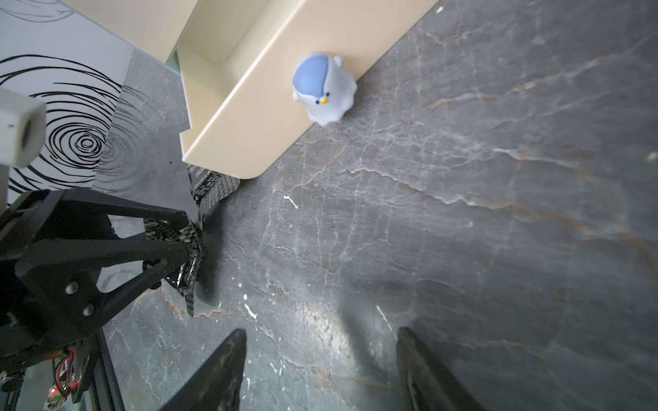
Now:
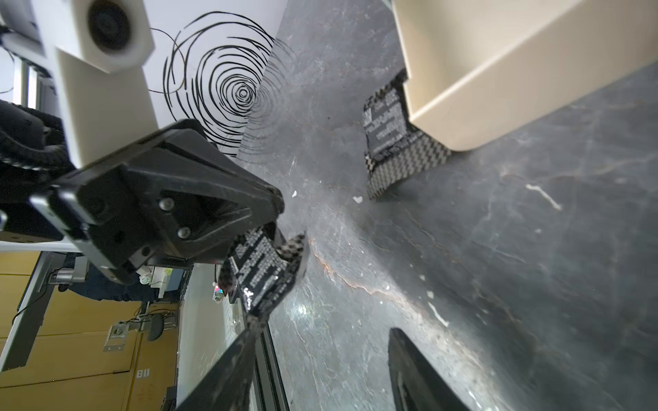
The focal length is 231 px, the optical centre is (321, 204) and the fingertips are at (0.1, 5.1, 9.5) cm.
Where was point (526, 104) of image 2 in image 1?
[266, 144]
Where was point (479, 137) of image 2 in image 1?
[254, 167]
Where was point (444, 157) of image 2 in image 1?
[236, 185]
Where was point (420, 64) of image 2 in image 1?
[204, 118]
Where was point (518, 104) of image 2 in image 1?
[260, 145]
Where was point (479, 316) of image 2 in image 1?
[271, 300]
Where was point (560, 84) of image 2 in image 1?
[276, 131]
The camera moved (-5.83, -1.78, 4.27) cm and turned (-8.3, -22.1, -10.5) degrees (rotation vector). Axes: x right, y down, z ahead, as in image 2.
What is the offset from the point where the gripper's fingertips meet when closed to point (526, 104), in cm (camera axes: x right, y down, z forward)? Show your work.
Match in image 1: (266, 144)
Lens distortion: small
Corrected for the turn = (266, 144) rotated by (8.3, 22.1, 10.5) degrees = (371, 106)
Parallax in x = 371 - 526 = -155 px
Pixels from centre = 371 - 321 = 50 px
Depth = (focal length · move right - pixels from centre · move ahead) / parallax = (231 · (-5.83) - 50 · 4.27) / (-155) = (-1346.73 - 213.5) / (-155) = -1560.23 / (-155) = 10.1 cm
Right of the camera ≈ 9.0 cm
Down from the camera ≈ -4.1 cm
Offset = (right, down, depth) - fingertips = (9.0, -4.1, 10.1) - (0.1, 5.1, 9.5) = (8.9, -9.2, 0.6) cm
Between the fingers? no
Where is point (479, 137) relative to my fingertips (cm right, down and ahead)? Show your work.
Match in image 1: (254, 167)
Lens distortion: small
Corrected for the turn = (254, 167) rotated by (8.3, 22.1, 10.5) degrees = (355, 129)
Parallax in x = 355 - 479 = -124 px
Pixels from centre = 355 - 321 = 34 px
Depth = (focal length · move right - pixels from centre · move ahead) / parallax = (231 · (-5.83) - 34 · 4.27) / (-124) = (-1346.73 - 145.18) / (-124) = -1491.91 / (-124) = 12.0 cm
Right of the camera ≈ 8.2 cm
Down from the camera ≈ -3.3 cm
Offset = (right, down, depth) - fingertips = (8.2, -3.3, 12.0) - (0.1, 5.1, 9.5) = (8.1, -8.4, 2.5) cm
Between the fingers? no
